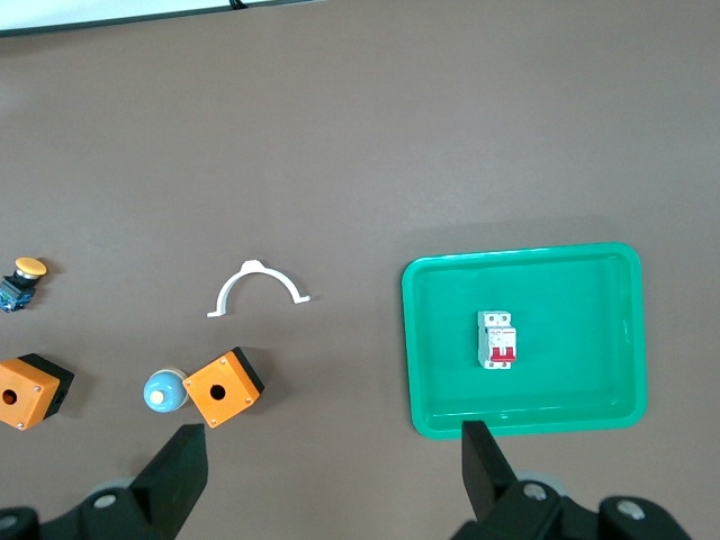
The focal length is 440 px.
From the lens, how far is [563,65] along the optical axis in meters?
0.613

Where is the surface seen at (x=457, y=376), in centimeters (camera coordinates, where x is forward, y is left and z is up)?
(64.2, -14.0, -15.4)

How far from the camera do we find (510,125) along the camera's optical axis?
2.037 feet

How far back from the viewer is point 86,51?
63.9 centimetres

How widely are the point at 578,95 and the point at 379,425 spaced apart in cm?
56.1

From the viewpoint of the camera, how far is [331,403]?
2.143 feet

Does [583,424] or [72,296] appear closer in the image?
[583,424]

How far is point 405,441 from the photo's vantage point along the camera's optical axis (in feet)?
2.138

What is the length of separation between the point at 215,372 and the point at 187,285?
0.146m

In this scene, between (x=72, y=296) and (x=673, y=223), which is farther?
(x=72, y=296)

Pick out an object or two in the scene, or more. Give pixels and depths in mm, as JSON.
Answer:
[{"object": "green tray", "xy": [419, 336], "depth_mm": 627}]

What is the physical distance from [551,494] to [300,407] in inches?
23.21

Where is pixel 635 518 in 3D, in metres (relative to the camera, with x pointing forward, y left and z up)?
(0.092, -0.058, -0.052)

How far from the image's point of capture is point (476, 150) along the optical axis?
0.625 m

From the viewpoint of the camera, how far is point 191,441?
0.449ft

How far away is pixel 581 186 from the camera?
2.039 ft

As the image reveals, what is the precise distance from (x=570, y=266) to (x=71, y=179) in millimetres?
753
